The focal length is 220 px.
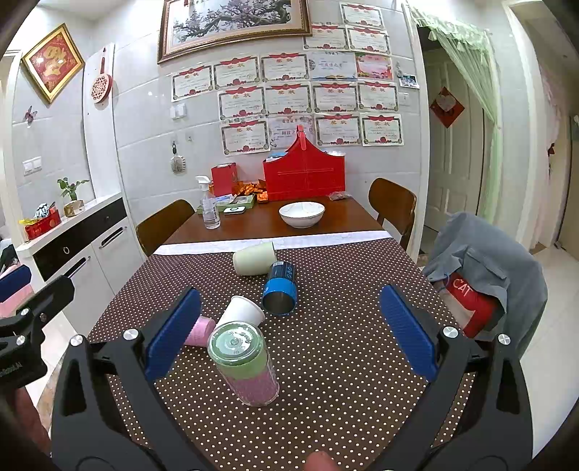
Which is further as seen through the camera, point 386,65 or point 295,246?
point 386,65

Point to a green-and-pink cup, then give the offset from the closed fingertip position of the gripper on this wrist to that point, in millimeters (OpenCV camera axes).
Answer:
(244, 364), offset (-49, 110, 67)

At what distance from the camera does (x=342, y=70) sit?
1.054 metres

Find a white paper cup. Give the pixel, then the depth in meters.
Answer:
(241,312), 0.361 meters

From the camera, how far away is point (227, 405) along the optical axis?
24.4 centimetres

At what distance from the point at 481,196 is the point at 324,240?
5.965 feet

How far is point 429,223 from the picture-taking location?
86.68 inches

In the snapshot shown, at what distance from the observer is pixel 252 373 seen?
0.674 ft

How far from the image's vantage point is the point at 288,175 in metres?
1.107

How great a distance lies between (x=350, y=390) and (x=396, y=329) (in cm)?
26.3

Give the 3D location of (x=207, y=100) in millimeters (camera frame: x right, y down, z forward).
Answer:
(-495, -732, 1112)

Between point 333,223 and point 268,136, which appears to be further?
point 268,136

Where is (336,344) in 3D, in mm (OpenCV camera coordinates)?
(80, 211, 345)

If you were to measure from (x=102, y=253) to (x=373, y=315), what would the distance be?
1.512 m

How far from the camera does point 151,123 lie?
1.138 m

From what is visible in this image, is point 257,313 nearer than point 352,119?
Yes

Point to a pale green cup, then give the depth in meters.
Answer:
(253, 258), 0.531 meters

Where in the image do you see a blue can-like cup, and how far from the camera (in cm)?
(280,288), 41.3 cm

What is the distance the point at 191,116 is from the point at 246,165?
47.3 centimetres

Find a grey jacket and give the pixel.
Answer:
[489, 261]

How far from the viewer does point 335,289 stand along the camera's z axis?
1.586ft

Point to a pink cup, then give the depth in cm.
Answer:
[201,330], 33.4 cm

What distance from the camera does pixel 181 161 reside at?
1.249 m
